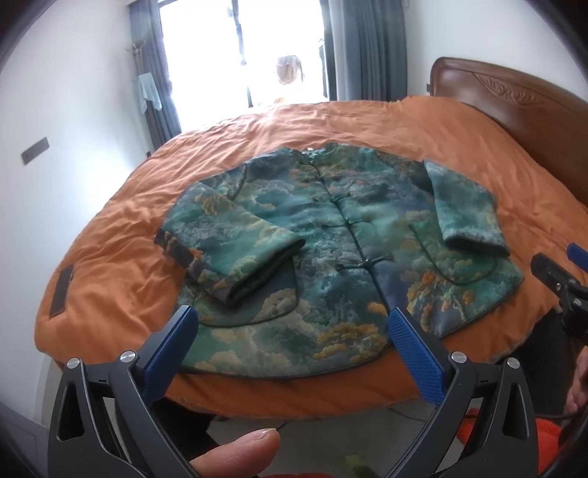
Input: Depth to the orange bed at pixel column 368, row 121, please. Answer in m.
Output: Close to 1.034 meters.
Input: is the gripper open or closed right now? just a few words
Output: it's open
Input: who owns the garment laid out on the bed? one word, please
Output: unknown
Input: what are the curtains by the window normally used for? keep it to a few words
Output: blocking light and giving privacy
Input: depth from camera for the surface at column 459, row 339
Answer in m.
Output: 0.224 meters or so.
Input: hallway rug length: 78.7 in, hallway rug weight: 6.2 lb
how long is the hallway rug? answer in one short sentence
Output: the hallway rug is 78.7 in long.
